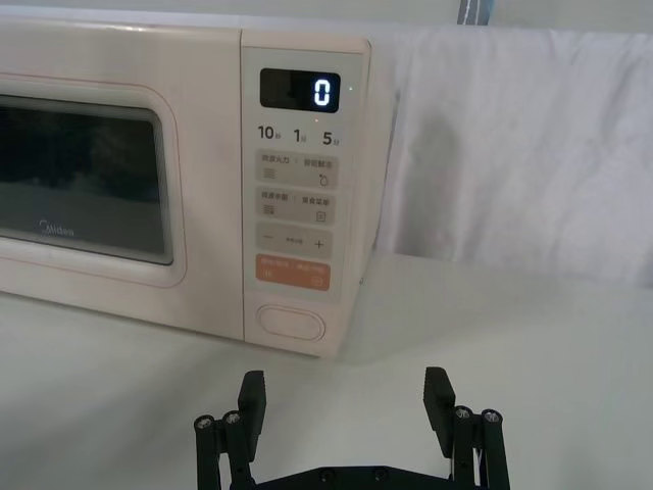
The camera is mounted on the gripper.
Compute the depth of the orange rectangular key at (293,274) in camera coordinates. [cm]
30.6 centimetres

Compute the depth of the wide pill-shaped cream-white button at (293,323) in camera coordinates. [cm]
32.5 centimetres

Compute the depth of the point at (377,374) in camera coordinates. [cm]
34.0 centimetres

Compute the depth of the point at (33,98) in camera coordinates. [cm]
29.4 centimetres

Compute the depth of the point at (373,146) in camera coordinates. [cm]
33.0 centimetres

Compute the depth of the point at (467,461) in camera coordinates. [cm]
13.4 centimetres

